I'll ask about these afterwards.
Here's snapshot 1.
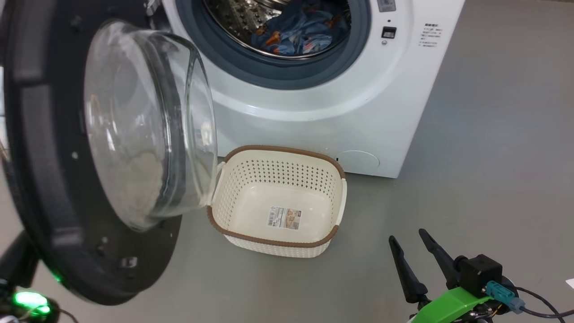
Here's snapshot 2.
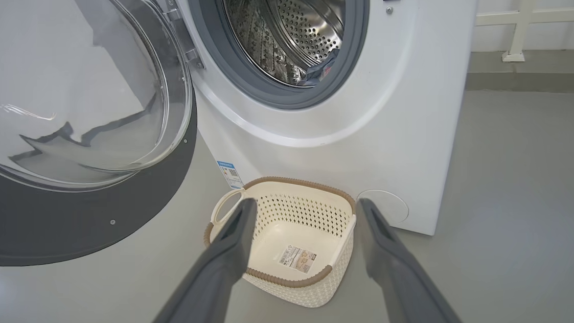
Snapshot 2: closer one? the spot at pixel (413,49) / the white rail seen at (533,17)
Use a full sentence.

In the comparison between the spot at pixel (413,49) and the white rail seen at (533,17), the closer to the camera is the spot at pixel (413,49).

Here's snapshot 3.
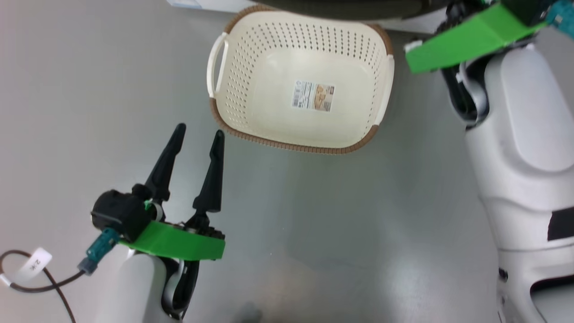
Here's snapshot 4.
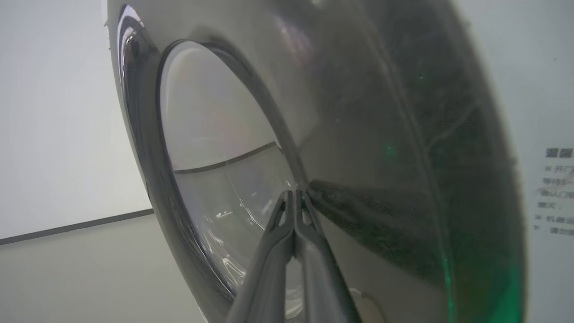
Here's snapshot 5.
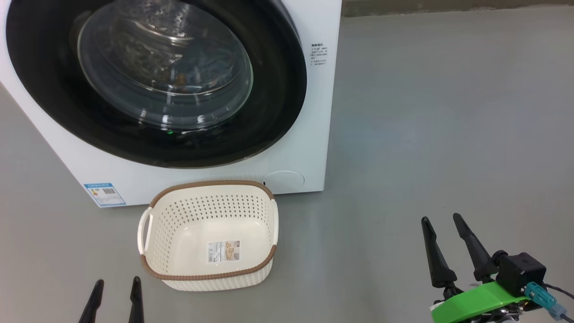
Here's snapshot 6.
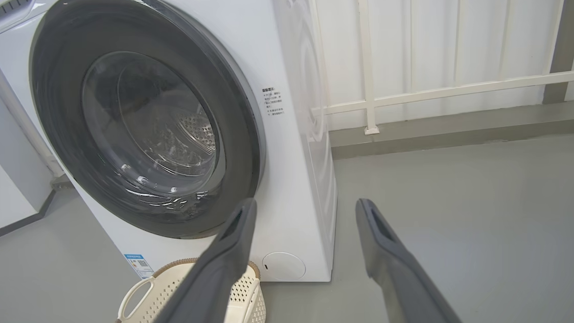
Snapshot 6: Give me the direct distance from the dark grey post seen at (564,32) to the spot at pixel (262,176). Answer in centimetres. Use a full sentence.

The 3D distance between the dark grey post seen at (564,32) and the spot at pixel (262,176) comes to 126.0 cm.

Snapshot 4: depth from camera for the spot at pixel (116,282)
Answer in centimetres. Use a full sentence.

The spot at pixel (116,282) is at a depth of 78.6 cm.

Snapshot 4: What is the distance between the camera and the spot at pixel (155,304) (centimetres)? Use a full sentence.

The camera is separated from the spot at pixel (155,304) by 68.9 cm.

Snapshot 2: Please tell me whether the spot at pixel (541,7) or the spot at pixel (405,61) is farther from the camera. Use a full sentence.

When the spot at pixel (541,7) and the spot at pixel (405,61) are compared by camera distance, the farther is the spot at pixel (541,7).

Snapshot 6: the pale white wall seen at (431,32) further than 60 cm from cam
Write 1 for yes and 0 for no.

1

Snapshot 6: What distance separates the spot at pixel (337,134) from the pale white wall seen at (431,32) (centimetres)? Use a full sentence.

The spot at pixel (337,134) and the pale white wall seen at (431,32) are 58.6 cm apart.

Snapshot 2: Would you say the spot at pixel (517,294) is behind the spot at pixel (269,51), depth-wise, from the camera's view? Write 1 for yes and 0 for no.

0

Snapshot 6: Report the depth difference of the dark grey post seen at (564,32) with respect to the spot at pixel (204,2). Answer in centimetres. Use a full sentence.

From the camera, the dark grey post seen at (564,32) is more distant than the spot at pixel (204,2) by 48.7 cm.

